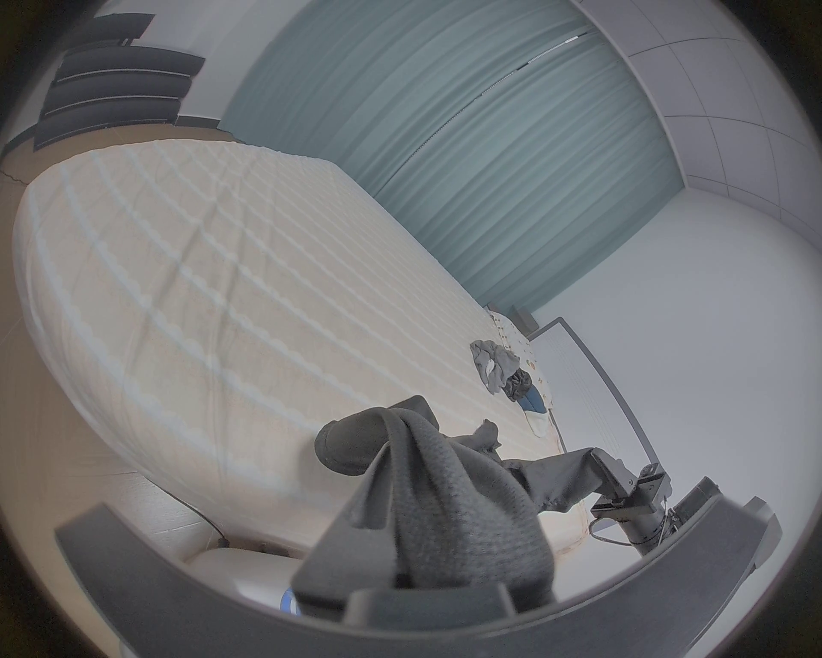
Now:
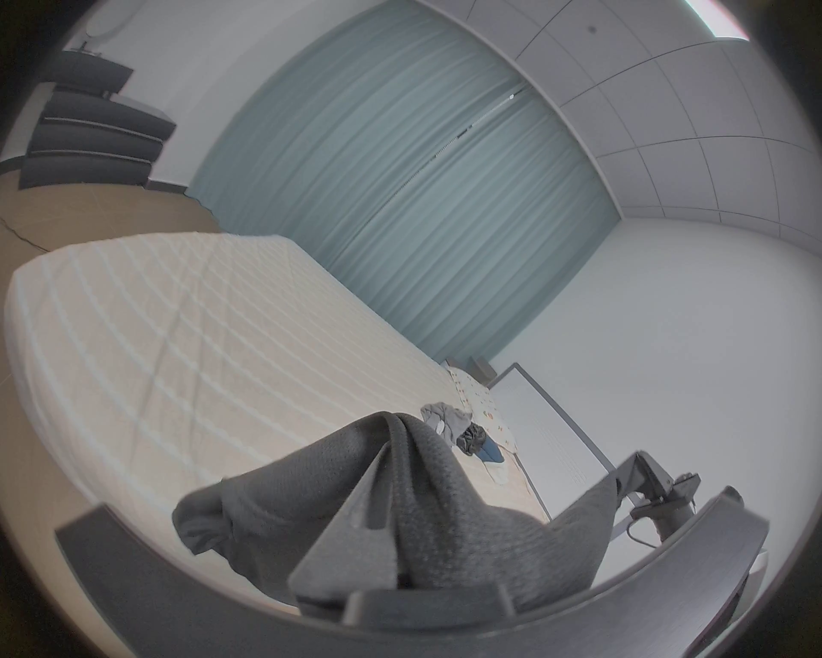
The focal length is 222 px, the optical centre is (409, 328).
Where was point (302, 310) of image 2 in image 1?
[352, 226]
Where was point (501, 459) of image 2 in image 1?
[543, 410]
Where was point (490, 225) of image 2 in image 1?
[549, 165]
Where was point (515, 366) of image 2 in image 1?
[560, 321]
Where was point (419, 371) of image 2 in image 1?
[465, 308]
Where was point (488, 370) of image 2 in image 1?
[530, 321]
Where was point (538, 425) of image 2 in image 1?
[577, 383]
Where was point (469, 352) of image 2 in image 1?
[512, 300]
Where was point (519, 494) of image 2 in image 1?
[552, 451]
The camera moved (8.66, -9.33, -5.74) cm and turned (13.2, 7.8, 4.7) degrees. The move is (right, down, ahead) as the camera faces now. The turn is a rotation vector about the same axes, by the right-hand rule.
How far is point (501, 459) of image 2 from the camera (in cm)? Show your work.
In image 1: (543, 410)
Lens distortion: too large to triangulate
Depth by eye ≈ 86.9 cm
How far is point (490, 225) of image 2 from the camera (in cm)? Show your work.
In image 1: (549, 165)
Lens distortion: too large to triangulate
Depth by eye ≈ 166.6 cm
